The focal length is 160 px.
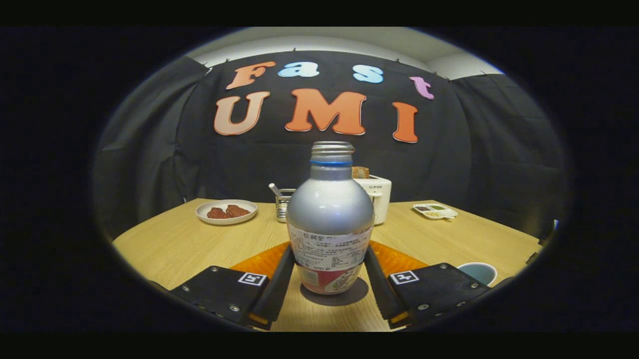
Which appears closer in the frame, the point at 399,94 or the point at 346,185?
the point at 346,185

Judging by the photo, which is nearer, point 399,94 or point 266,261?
point 266,261

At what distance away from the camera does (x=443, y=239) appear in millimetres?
324

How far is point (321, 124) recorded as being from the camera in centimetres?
70.5

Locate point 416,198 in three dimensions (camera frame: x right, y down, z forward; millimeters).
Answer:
(502, 74, 784)

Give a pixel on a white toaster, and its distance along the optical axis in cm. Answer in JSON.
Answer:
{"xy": [378, 195], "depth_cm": 42.3}

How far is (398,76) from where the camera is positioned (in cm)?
66.4

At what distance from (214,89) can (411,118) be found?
44.19 inches

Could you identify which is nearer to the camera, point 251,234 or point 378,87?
point 251,234

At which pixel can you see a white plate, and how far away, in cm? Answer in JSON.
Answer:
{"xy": [226, 211], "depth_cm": 47.1}

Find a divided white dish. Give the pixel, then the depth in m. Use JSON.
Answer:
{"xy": [435, 211], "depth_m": 0.494}

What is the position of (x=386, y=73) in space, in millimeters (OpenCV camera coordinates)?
(361, -742, 660)

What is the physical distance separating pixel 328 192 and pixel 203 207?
0.548m

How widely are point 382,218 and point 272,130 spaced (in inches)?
24.82

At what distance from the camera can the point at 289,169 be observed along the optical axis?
743 millimetres

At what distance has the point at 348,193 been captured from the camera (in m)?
0.103

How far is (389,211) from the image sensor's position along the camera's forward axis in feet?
1.935

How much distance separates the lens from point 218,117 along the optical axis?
0.665 meters

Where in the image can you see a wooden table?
(169, 244)

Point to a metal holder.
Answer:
[283, 204]

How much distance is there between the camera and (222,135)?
2.262ft

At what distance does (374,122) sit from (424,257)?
68.5 centimetres
